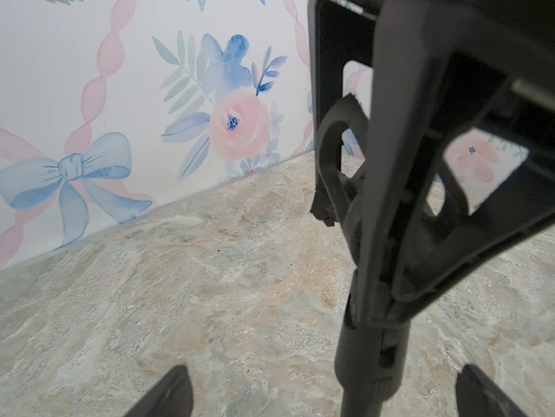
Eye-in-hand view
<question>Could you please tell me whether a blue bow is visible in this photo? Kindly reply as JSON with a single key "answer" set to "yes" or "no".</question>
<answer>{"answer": "yes"}</answer>
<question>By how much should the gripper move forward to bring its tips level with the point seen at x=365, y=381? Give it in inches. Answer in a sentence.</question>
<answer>In the gripper's forward direction, the gap from the tips to the point seen at x=365, y=381 measures 0.5 inches.</answer>
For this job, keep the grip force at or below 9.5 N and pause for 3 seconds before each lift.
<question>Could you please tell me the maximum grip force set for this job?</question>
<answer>9.5 N</answer>
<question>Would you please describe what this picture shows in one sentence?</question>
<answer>A black jointed mechanical-looking object is seen close up over a mottled beige and grey surface, with a pale floral-patterned backdrop behind it.</answer>
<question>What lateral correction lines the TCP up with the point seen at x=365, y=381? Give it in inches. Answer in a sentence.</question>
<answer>The lateral move that lines the hand up with the point seen at x=365, y=381 is 0.5 inches to the right.</answer>
